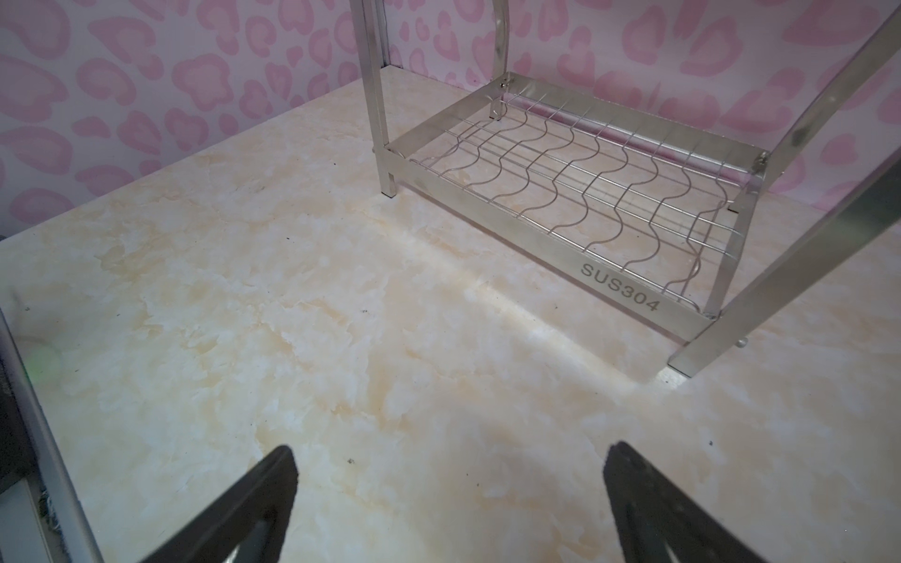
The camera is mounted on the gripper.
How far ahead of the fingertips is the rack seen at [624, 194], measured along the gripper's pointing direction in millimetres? 367 mm.
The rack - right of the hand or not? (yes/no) Yes.
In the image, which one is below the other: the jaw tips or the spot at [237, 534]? The spot at [237, 534].
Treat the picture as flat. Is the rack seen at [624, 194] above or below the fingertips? Above.
